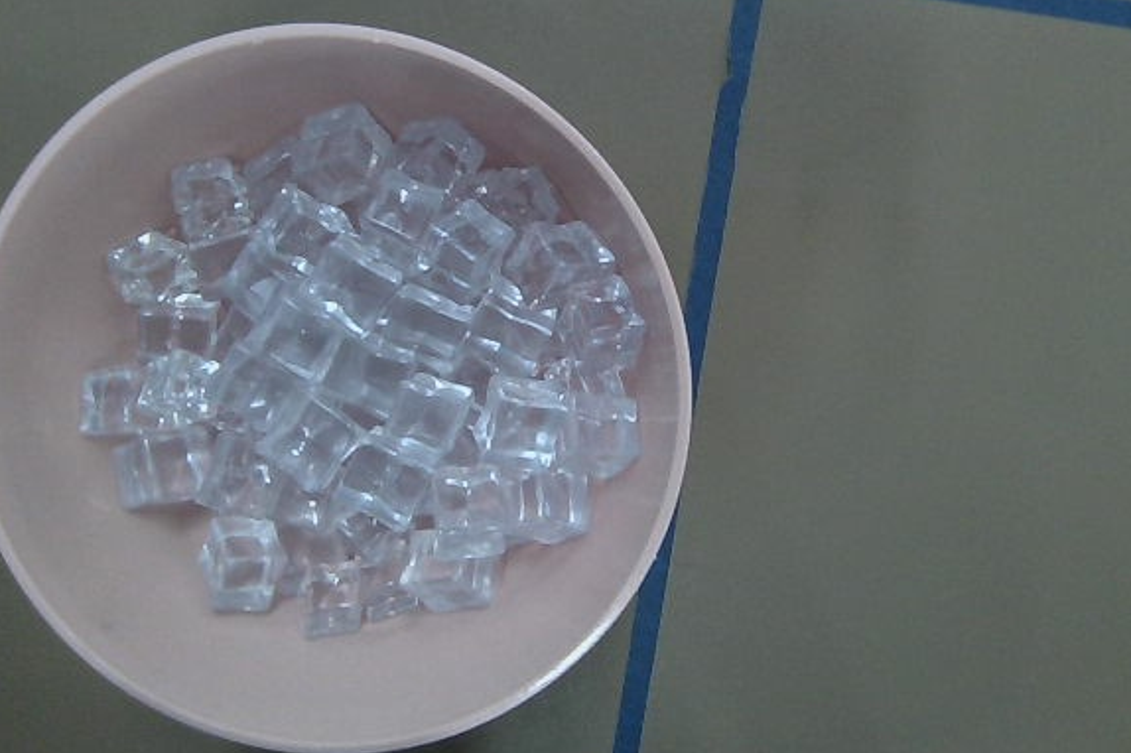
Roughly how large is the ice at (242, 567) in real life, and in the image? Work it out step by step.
Real size ≈ 3.0 cm
Opposite edges: (242, 517), (242, 610)
Size in the image = 610 - 517 = 93 px
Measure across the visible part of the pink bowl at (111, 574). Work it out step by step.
Real size ≈ 20.0 cm
Opposite edges: (210, 732), (438, 47)
Size in the image = sqrt((438 - 210)^2 + (732 - 47)^2) = 722 px
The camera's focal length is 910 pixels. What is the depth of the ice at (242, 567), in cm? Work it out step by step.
Distance from the camera = focal length * real size / size in the image = 910 * 3.0 / 93 = 29.4 cm
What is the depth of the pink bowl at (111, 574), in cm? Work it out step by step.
Distance from the camera = focal length * real size / size in the image = 910 * 20.0 / 722 = 25.2 cm
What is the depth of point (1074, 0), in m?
0.327
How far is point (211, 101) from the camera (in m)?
0.265
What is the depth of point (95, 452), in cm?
29.3
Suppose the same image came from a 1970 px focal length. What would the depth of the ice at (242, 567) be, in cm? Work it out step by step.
Distance from the camera = focal length * real size / size in the image = 1970 * 3.0 / 93 = 63.5 cm
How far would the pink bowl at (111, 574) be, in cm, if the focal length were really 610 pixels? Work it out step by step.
Distance from the camera = focal length * real size / size in the image = 610 * 20.0 / 722 = 16.9 cm
